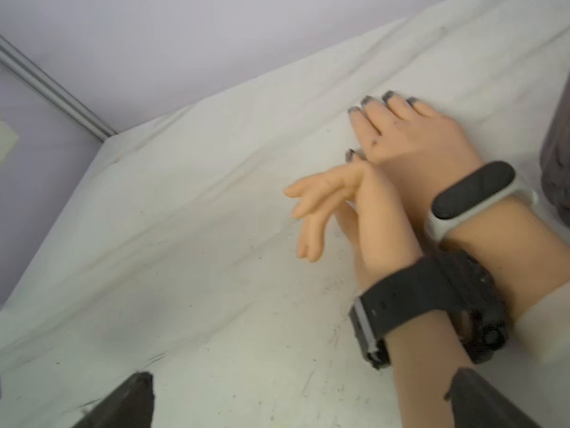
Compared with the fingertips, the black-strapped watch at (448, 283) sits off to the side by 7 centimeters to the right.
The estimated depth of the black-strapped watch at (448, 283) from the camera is 15 centimeters.
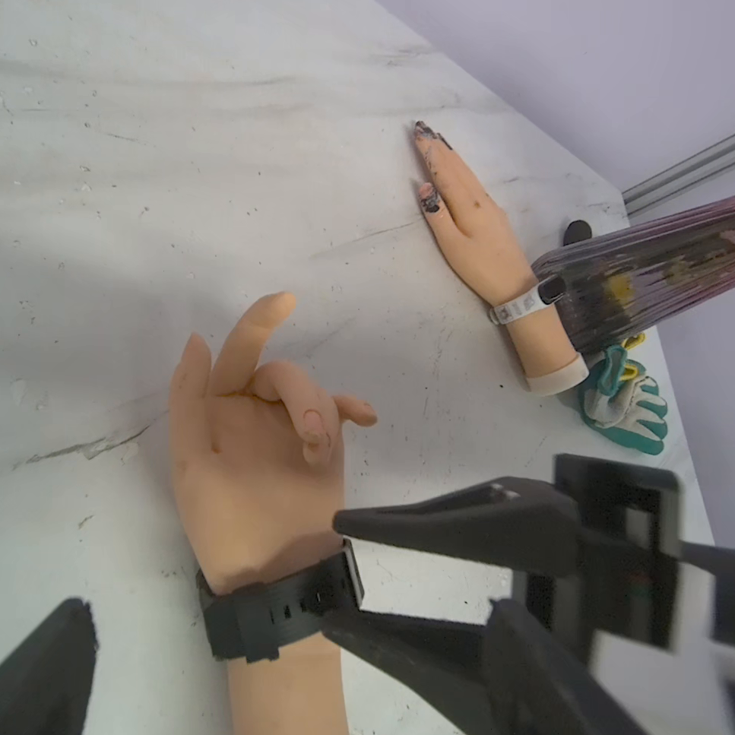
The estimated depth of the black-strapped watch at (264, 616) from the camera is 19 centimeters.
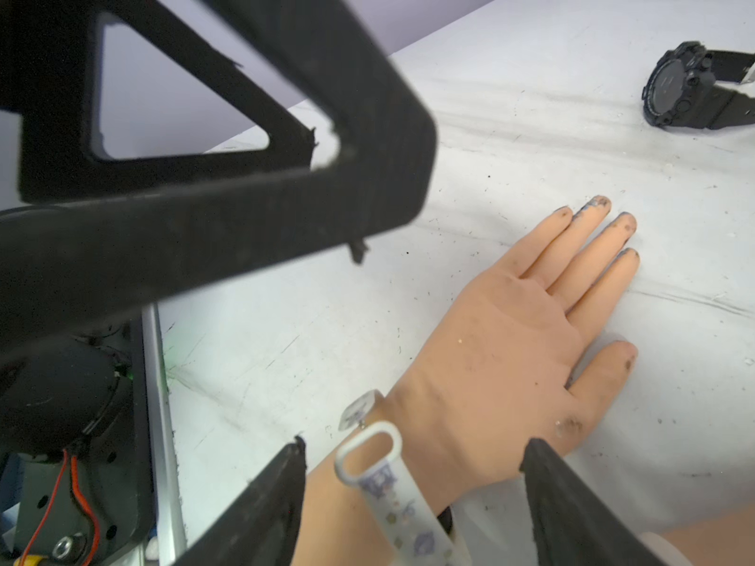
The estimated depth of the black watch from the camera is 24 centimeters.
